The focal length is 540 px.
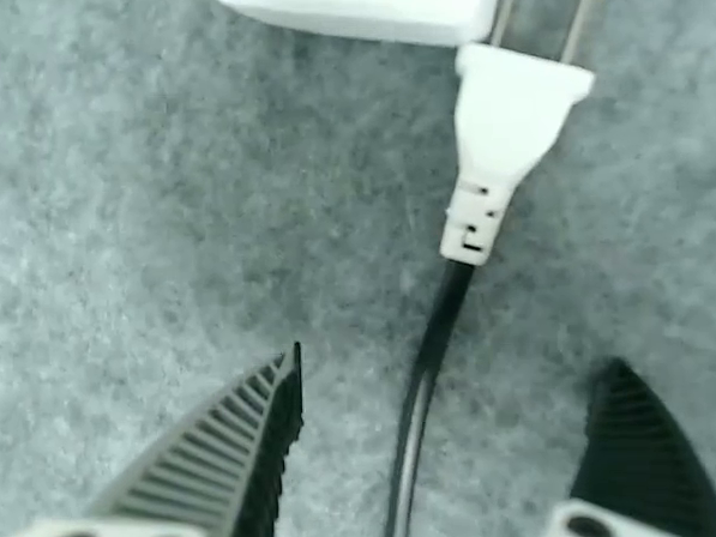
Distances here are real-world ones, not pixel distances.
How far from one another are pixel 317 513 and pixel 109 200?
92mm

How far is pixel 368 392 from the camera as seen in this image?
0.127m

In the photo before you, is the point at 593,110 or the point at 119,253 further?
the point at 119,253

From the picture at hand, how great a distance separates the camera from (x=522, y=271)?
0.375ft

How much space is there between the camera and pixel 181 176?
0.126 m

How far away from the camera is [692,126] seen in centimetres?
10.3

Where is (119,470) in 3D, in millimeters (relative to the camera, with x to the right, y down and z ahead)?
(-64, 54, 146)

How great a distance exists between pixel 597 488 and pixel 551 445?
37 millimetres

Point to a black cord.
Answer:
(426,376)

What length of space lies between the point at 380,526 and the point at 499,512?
0.029 meters

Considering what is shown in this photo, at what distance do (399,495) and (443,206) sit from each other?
0.227 ft

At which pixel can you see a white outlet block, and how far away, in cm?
(359,5), 9.2 cm

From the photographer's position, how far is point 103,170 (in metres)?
0.129

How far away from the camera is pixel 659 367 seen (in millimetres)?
113

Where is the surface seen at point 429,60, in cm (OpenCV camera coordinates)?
(1.5, -4.2, 11.0)

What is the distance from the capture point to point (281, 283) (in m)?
0.126

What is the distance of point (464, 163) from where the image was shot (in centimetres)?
10.4

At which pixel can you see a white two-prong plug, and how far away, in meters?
(511, 110), 0.100 meters

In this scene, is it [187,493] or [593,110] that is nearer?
[187,493]
